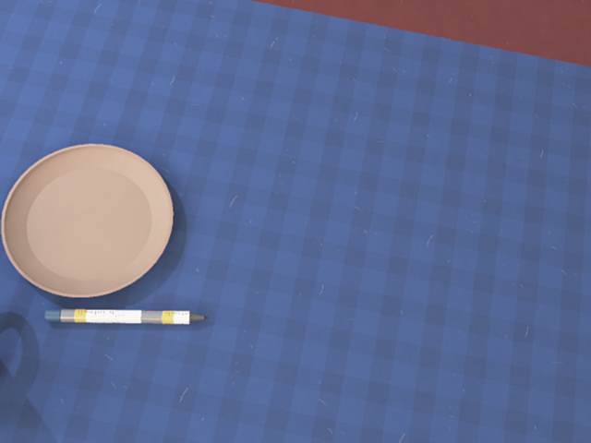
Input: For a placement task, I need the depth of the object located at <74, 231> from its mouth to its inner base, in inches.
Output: 0.3 in
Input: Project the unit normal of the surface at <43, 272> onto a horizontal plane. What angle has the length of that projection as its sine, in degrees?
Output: 22°
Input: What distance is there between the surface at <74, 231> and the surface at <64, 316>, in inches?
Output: 2.9 in
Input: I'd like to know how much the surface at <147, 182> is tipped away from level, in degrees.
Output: 25°
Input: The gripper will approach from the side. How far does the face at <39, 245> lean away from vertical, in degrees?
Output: 90°
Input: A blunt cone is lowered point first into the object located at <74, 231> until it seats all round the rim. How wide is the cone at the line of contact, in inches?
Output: 5.1 in
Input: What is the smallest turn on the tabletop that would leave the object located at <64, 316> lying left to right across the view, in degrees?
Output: 0°
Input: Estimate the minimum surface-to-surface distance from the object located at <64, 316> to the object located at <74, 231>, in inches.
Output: 0.4 in
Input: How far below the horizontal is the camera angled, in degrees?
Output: 65°
